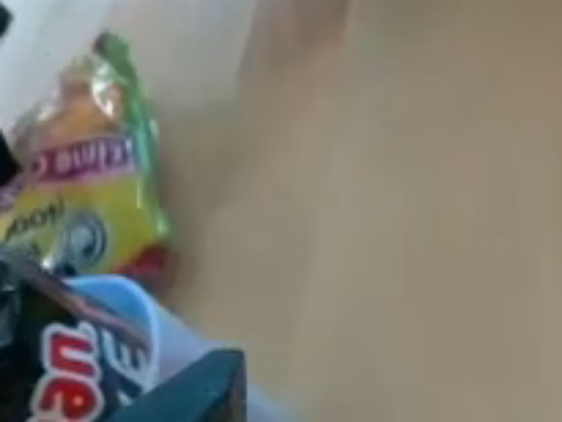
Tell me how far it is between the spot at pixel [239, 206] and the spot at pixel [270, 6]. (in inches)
3.9 inches.

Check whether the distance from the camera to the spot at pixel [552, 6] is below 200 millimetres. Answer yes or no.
No.

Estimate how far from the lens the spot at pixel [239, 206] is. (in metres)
0.330 metres.

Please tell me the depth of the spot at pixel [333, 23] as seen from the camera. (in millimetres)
351 millimetres.

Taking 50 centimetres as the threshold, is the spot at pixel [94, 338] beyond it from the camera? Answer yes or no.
No.

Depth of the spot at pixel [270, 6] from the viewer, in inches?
14.9 inches.

